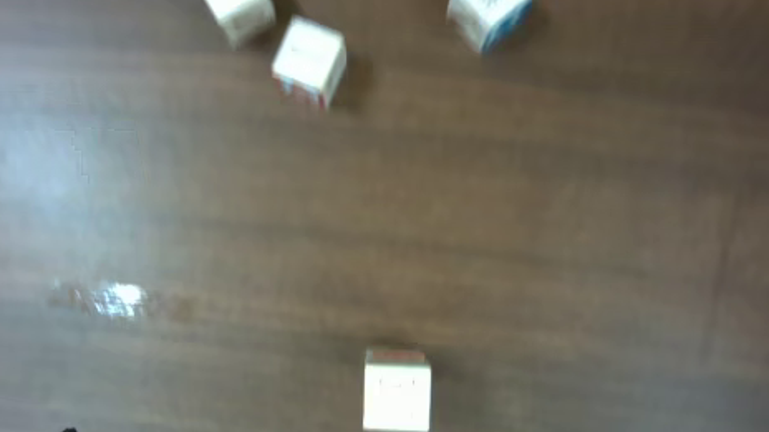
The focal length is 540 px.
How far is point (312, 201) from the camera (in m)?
0.310
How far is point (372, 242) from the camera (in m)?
0.307
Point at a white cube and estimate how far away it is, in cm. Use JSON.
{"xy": [310, 55], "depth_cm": 28.2}
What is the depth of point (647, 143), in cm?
29.9
